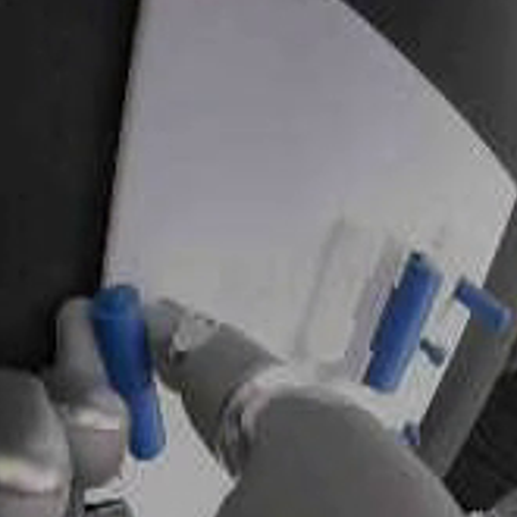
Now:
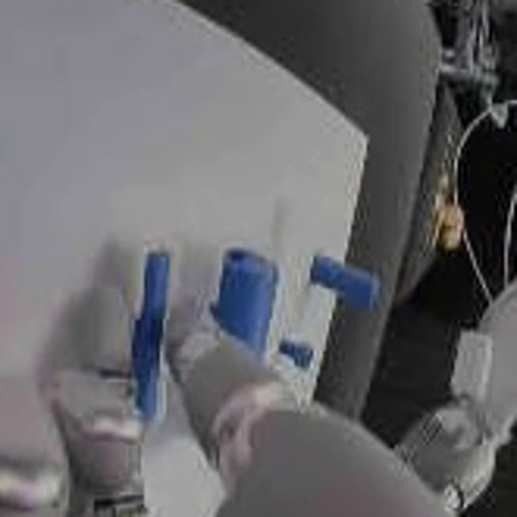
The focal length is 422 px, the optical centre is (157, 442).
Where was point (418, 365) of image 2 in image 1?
[512, 443]
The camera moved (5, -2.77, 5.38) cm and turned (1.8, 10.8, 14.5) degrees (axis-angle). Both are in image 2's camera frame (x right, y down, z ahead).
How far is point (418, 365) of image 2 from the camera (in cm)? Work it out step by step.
In image 1: (512, 443)
Lens distortion: too large to triangulate
Depth ~ 194.2 cm
